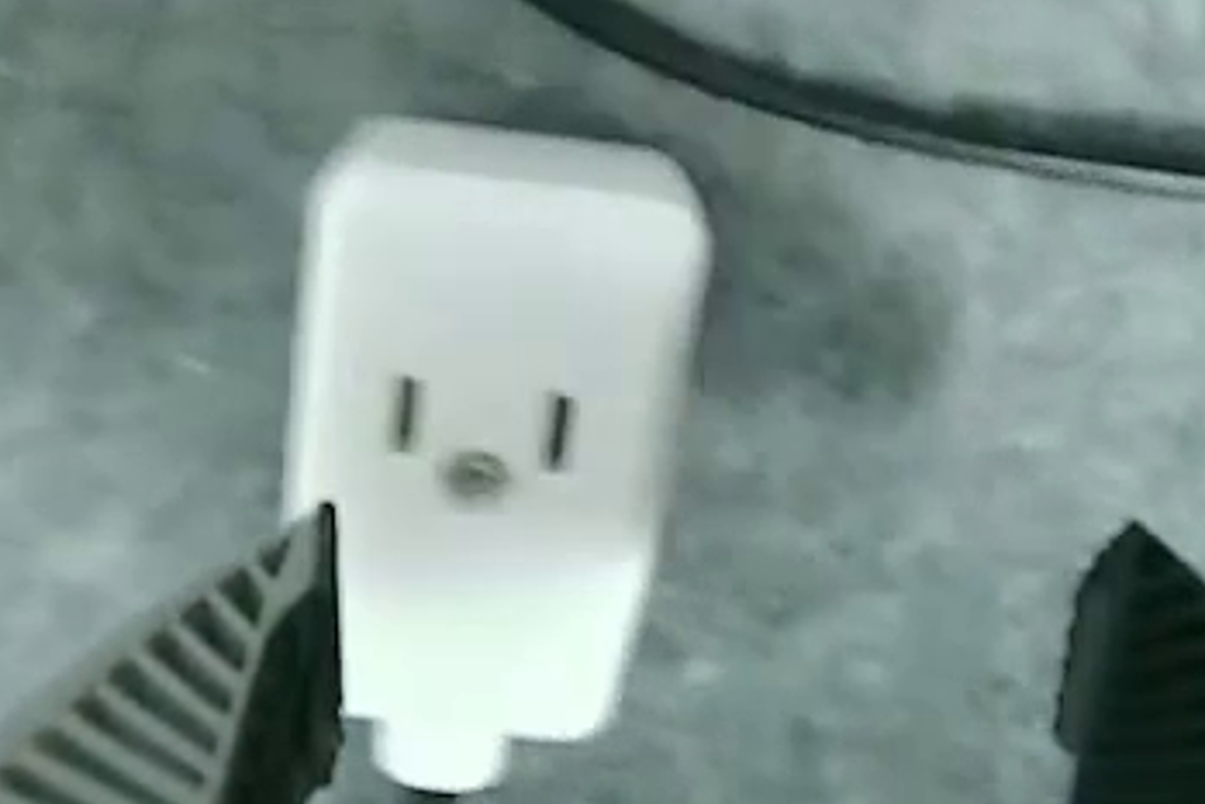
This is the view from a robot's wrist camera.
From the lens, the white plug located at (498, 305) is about 5.0 inches away.
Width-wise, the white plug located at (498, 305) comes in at 1.3 inches.
